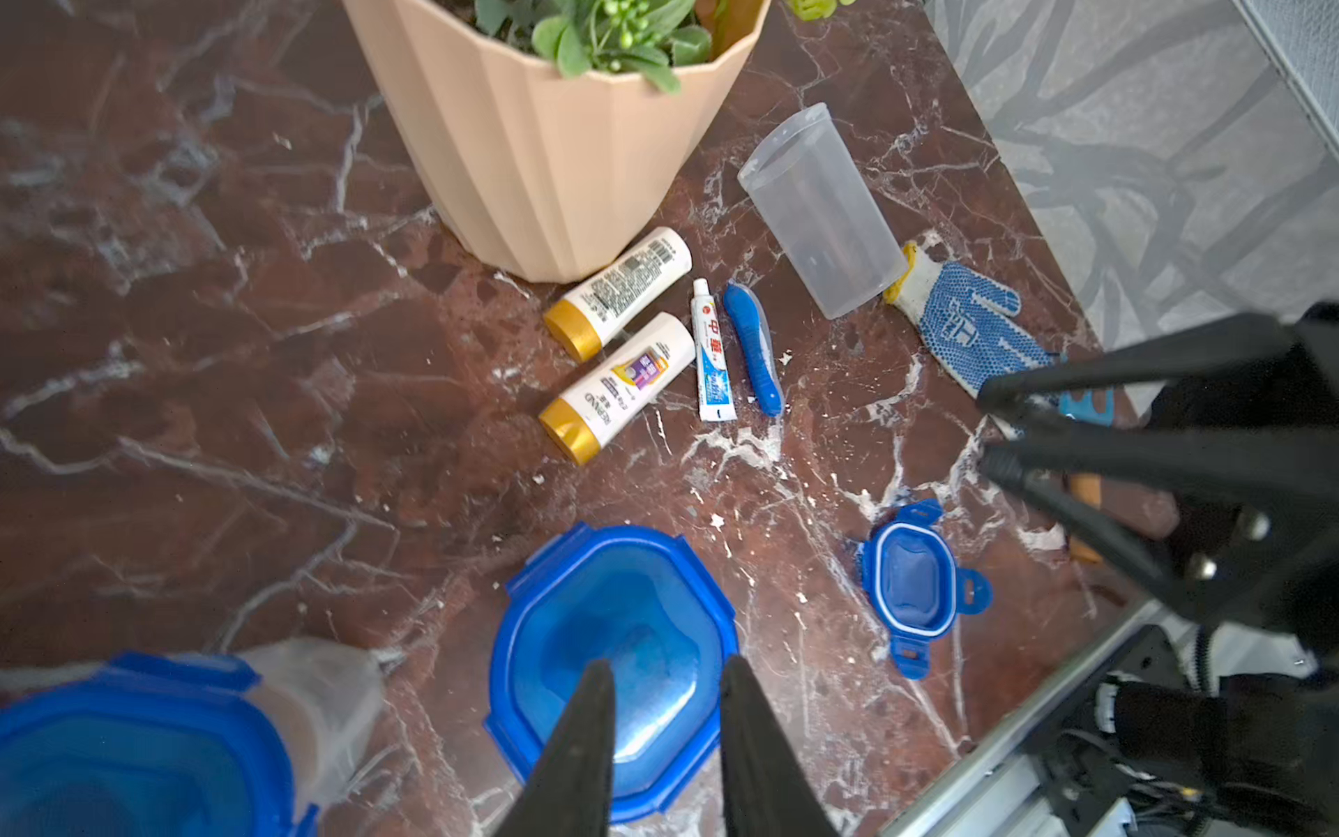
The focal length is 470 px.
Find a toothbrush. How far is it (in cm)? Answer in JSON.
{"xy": [741, 303], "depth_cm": 37.4}
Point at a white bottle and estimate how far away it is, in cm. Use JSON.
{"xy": [593, 312], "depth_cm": 32.3}
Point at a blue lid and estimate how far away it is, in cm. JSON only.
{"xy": [616, 594], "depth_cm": 16.3}
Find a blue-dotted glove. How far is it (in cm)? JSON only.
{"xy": [959, 306], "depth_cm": 46.8}
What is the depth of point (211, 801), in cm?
12.0
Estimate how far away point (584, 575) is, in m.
0.16
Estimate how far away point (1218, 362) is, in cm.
15.0
